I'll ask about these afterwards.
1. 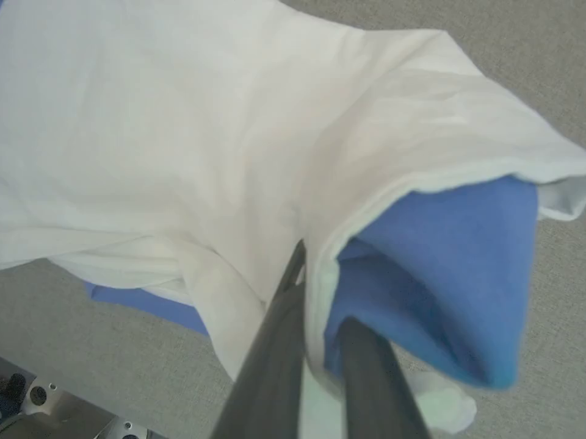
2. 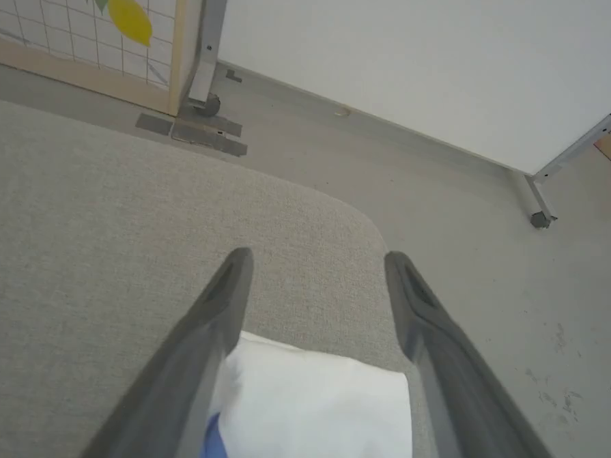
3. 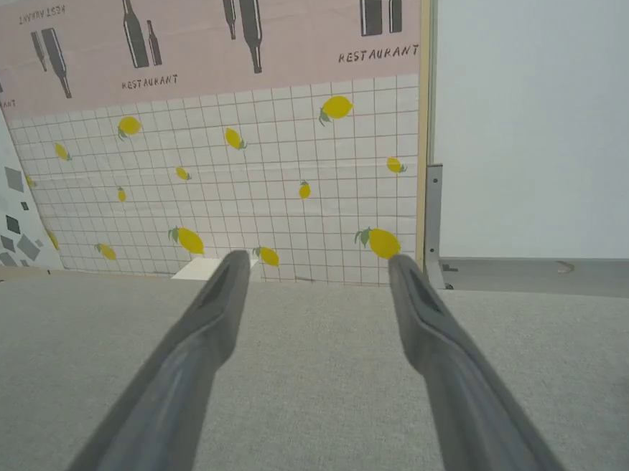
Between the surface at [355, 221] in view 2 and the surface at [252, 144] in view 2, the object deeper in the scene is the surface at [252, 144] in view 2.
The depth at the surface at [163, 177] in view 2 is 0.277 m.
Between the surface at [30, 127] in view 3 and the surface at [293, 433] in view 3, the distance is 1.288 m.
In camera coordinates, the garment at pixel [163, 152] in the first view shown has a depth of 0.168 m.
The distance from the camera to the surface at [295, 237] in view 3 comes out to 1.006 m.
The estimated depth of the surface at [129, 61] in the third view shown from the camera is 0.909 m.
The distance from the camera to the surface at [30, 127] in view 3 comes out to 1.064 m.
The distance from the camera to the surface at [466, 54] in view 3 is 0.897 m.
